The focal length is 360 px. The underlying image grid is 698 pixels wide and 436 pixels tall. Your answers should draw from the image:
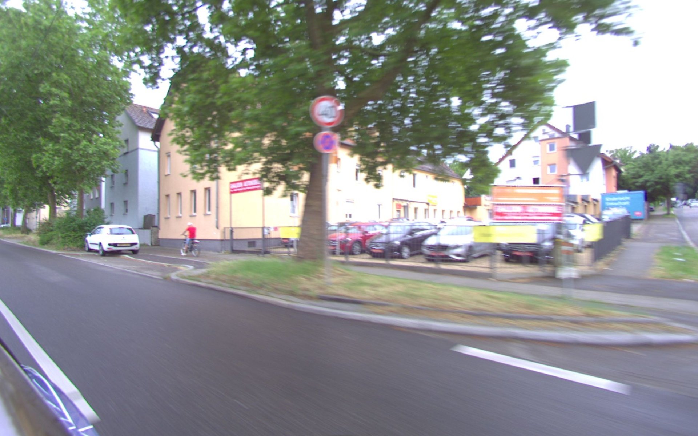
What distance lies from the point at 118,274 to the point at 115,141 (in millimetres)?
13947

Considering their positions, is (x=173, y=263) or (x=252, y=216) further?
(x=252, y=216)

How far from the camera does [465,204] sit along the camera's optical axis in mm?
46424

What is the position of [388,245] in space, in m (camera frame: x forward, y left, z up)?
(14.62, -1.82, -1.14)

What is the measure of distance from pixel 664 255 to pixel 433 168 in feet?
35.6

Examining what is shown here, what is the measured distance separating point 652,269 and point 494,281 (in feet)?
17.7

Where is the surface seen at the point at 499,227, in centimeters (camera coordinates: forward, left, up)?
(1093, -470, -32)

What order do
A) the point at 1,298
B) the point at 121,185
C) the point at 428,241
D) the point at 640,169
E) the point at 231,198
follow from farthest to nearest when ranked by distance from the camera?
the point at 640,169
the point at 121,185
the point at 231,198
the point at 428,241
the point at 1,298

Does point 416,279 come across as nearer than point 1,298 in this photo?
No

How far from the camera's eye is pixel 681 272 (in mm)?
10473

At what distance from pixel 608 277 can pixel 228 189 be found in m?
18.5

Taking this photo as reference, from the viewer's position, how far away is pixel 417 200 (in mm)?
37889

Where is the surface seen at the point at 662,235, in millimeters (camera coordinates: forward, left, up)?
(23982, -21056, -1215)

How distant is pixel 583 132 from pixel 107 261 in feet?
60.3

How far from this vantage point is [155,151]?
30.9 meters

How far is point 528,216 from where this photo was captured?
1204cm

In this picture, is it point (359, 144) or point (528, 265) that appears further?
point (528, 265)

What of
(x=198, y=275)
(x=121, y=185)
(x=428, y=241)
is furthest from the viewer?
(x=121, y=185)

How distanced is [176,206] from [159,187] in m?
7.48

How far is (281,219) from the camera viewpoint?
2438cm

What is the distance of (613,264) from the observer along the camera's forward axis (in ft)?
41.1

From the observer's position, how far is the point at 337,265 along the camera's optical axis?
9.20 meters

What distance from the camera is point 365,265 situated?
46.2 feet
